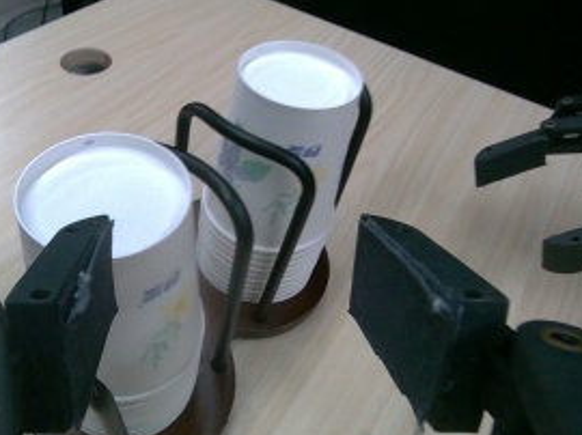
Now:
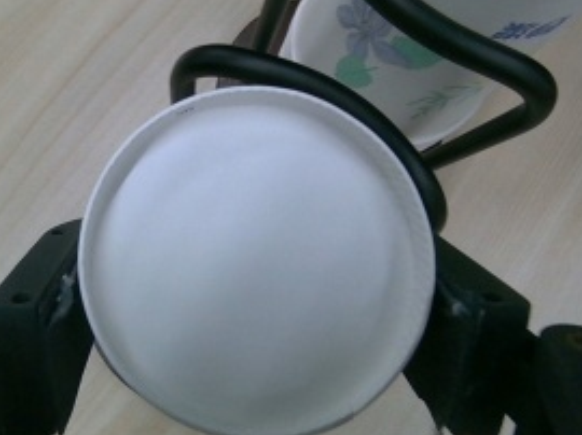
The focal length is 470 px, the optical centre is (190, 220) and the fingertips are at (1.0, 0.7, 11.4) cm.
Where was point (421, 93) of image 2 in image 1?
[267, 200]
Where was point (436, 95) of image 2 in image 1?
[276, 202]
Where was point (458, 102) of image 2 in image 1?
[290, 208]
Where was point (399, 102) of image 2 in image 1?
[258, 209]
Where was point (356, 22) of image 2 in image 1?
[226, 159]
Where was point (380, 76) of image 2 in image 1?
[242, 191]
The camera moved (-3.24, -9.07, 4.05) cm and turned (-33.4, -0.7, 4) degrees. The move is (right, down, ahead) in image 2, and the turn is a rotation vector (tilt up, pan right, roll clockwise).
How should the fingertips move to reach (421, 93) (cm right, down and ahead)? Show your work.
Same point in image 1: (267, 200)
Lens distortion: small
Corrected for the turn = (267, 200) rotated by (33.4, 0.7, -4) degrees = (279, -127)
Parallax in y = -127 - 93 = -220 px
Pixels from centre = -127 - 220 = -347 px
Depth = (focal length · move down - pixels from centre · move ahead) / parallax = (470 · (-9.07) - (-347) · 4.05) / (-220) = (-4262.9 - (-1405.35)) / (-220) = -2857.55 / (-220) = 13.0 cm
Right of the camera = (x - centre x) · depth / focal length = (421 - 190) · 13.0 / 470 = 6.4 cm
Down from the camera = (y - centre y) · depth / focal length = (93 - 220) · 13.0 / 470 = -3.5 cm
Offset = (right, down, depth) - fingertips = (6.4, -3.5, 13.0) - (1.0, 0.7, 11.4) = (5.4, -4.2, 1.6) cm
Between the fingers? no
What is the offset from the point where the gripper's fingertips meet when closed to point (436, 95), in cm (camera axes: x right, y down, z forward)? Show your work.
Same point in image 1: (276, 202)
Lens distortion: small
Corrected for the turn = (276, 202) rotated by (33.4, 0.7, -4) degrees = (290, -125)
Parallax in y = -125 - 95 = -220 px
Pixels from centre = -125 - 220 = -345 px
Depth = (focal length · move down - pixels from centre · move ahead) / parallax = (470 · (-9.07) - (-345) · 4.05) / (-220) = (-4262.9 - (-1397.25)) / (-220) = -2865.65 / (-220) = 13.0 cm
Right of the camera = (x - centre x) · depth / focal length = (436 - 190) · 13.0 / 470 = 6.8 cm
Down from the camera = (y - centre y) · depth / focal length = (95 - 220) · 13.0 / 470 = -3.5 cm
Offset = (right, down, depth) - fingertips = (6.8, -3.5, 13.0) - (1.0, 0.7, 11.4) = (5.8, -4.2, 1.6) cm
Between the fingers? no
